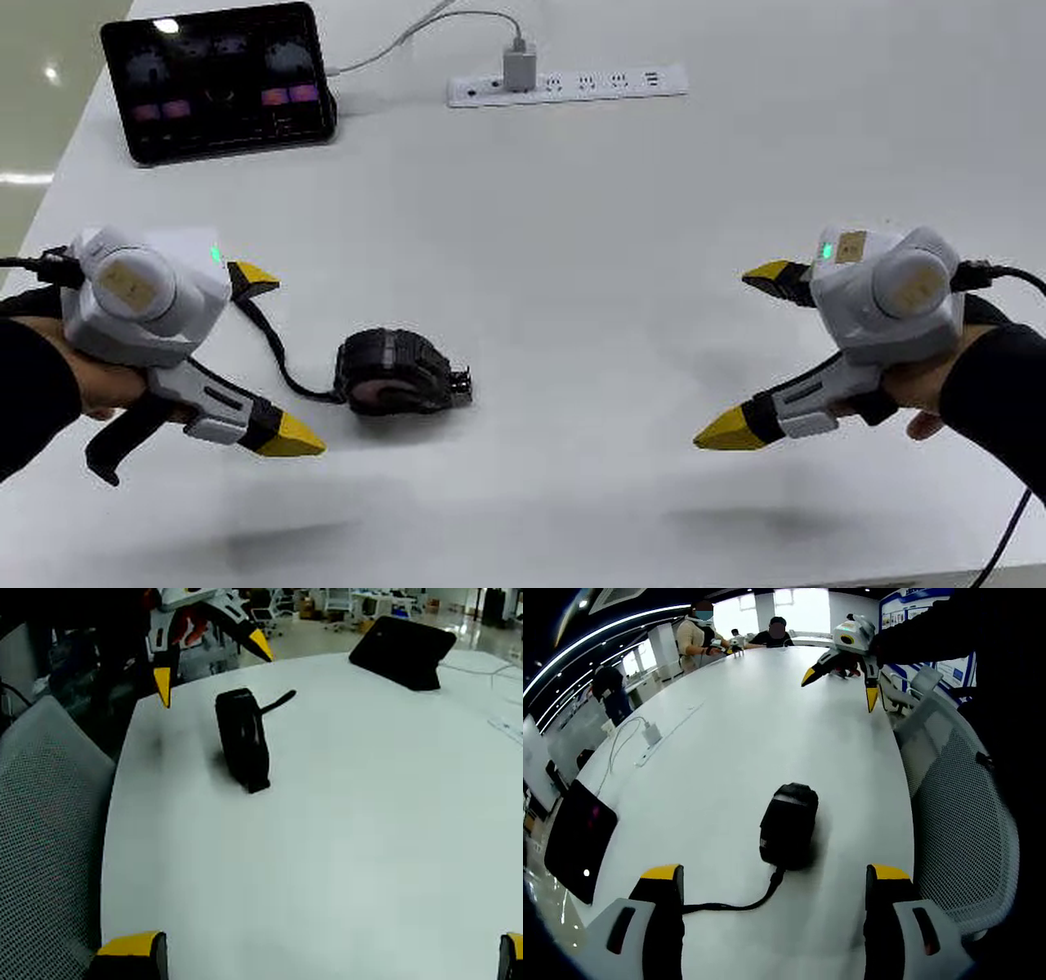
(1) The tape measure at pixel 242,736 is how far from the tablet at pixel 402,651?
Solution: 41.7 cm.
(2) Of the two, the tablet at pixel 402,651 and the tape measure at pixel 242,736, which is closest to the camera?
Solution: The tape measure.
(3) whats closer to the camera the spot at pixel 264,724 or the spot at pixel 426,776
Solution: The spot at pixel 426,776.
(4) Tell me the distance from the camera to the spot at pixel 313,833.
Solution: 25.0 cm.
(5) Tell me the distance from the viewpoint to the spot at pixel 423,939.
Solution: 15.9 cm.
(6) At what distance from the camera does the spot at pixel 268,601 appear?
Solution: 378.6 cm.
